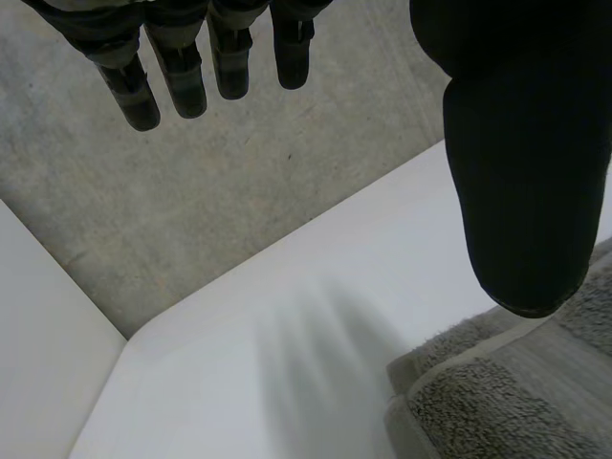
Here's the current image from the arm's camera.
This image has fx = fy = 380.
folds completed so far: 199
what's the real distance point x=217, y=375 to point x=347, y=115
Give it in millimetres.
around 394 millimetres
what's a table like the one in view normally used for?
putting things on
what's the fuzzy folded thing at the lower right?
It's a towel.
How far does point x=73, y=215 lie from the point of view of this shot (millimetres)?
around 522 millimetres
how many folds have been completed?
199 folds
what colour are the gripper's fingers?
The fingers are black.
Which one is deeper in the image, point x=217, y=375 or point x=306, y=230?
point x=306, y=230
